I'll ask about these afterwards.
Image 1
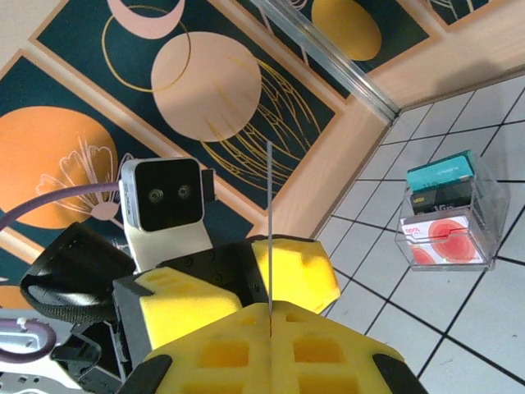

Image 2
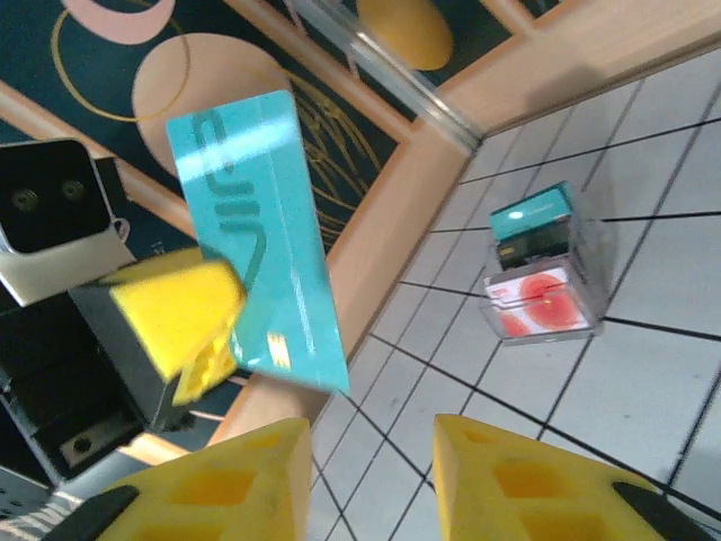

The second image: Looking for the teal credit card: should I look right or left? Left.
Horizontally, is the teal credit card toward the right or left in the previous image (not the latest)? Right.
